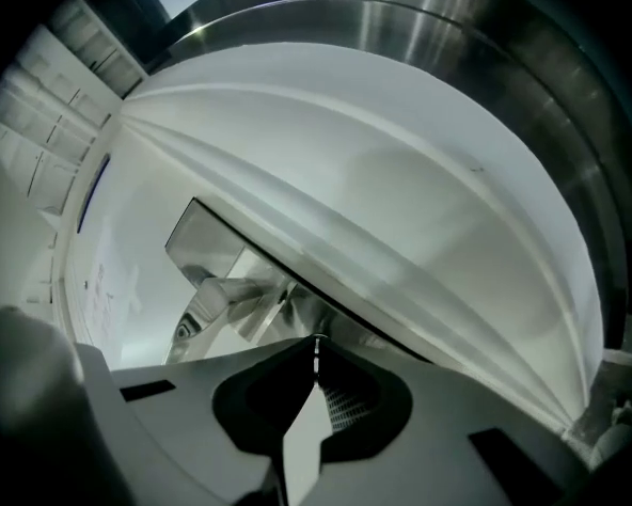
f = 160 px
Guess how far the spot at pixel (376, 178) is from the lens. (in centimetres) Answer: 9.0
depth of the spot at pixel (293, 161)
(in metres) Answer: 0.103
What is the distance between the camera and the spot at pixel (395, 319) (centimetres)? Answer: 11.5
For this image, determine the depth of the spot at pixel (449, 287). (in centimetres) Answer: 8.3
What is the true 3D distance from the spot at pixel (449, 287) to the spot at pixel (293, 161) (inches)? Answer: 5.3
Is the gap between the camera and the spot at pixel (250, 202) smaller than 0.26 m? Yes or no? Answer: yes
